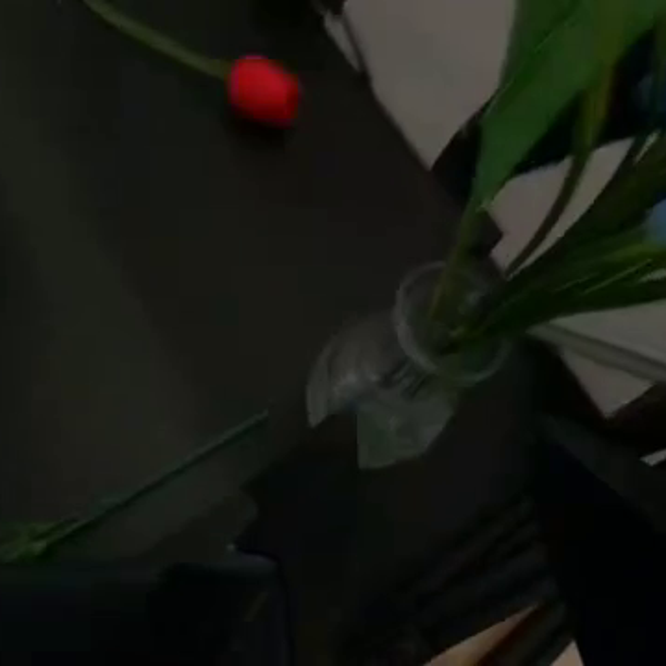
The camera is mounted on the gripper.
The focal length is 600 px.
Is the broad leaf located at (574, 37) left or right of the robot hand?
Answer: Right
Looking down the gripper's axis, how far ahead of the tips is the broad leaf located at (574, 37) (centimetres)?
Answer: 6.9 centimetres
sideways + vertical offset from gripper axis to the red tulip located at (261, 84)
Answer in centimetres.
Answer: 9.3 centimetres to the left / 7.8 centimetres up
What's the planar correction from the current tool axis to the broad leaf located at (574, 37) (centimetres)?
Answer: 3.6 centimetres to the right / 7.5 centimetres up
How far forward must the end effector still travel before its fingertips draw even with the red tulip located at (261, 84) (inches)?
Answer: 12.4 inches
